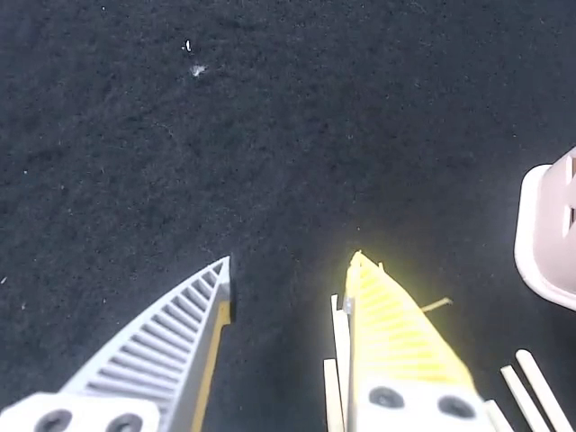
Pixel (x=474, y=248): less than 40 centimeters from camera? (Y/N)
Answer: Y.
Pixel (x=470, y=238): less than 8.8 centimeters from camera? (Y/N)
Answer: N.
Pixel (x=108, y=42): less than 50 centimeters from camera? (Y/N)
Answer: Y.
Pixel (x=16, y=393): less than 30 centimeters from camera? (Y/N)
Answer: Y.
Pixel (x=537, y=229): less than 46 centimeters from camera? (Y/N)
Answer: Y.
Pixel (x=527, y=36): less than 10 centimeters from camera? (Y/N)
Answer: N.
